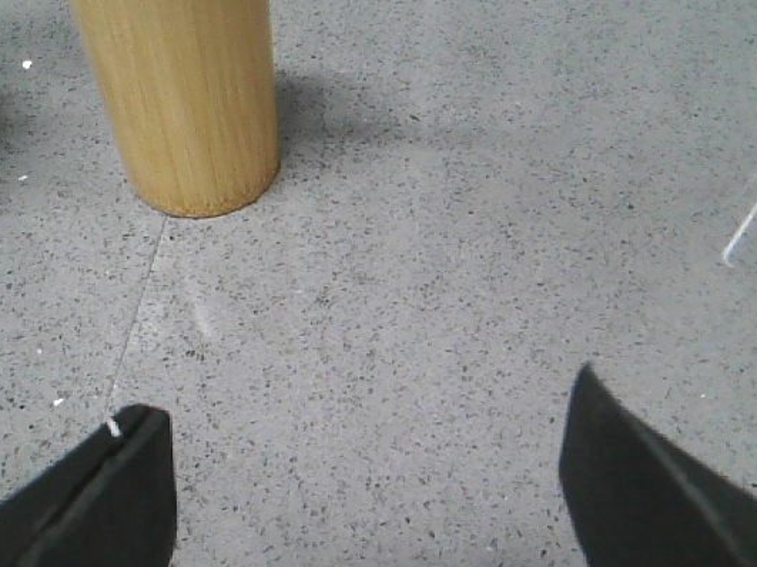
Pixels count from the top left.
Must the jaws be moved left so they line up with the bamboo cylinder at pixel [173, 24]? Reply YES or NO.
YES
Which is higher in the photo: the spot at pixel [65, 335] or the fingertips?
the spot at pixel [65, 335]
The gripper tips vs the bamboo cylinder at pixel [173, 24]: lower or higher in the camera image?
lower
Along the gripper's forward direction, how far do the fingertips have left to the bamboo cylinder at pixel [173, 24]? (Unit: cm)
18.1 cm
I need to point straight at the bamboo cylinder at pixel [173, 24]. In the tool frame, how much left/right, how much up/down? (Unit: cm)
7.1 cm to the left, then 6.0 cm up
